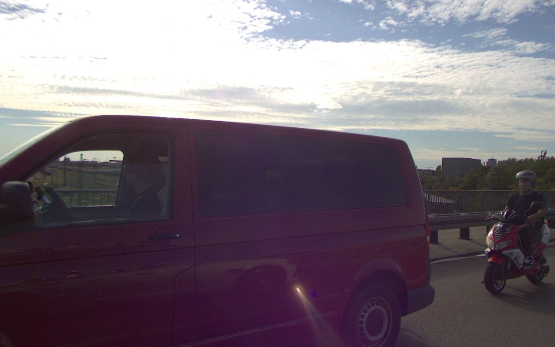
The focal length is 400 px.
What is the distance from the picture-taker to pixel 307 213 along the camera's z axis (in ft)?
9.85

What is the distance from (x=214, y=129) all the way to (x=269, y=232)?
2.59 ft

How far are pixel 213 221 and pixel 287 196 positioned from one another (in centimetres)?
143

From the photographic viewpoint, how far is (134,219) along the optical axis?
2.30 metres

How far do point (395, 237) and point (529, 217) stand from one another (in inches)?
134

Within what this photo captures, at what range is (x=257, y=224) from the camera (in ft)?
8.99

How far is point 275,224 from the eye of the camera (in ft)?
9.29

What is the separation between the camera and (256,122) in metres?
3.06

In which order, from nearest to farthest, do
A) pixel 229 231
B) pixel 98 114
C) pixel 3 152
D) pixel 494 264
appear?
pixel 3 152
pixel 98 114
pixel 229 231
pixel 494 264

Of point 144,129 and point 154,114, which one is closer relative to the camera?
point 144,129

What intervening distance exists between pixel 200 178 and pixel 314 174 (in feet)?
3.74

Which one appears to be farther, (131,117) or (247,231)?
(247,231)

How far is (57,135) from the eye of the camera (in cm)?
227

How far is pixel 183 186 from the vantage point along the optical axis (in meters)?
2.52

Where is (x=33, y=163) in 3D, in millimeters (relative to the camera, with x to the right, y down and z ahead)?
(-1326, -52, 2105)

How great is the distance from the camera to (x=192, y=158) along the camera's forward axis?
2.61 m

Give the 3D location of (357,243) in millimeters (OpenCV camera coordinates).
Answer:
(654, 552, 3261)

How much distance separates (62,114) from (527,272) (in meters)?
6.57

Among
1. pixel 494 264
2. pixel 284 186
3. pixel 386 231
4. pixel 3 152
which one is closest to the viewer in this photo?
pixel 3 152

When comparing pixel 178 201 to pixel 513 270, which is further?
pixel 513 270

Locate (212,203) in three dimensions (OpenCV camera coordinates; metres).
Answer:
(-0.42, 0.19, 2.52)

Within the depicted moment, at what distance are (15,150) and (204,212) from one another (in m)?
1.10

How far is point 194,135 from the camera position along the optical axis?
2689 millimetres
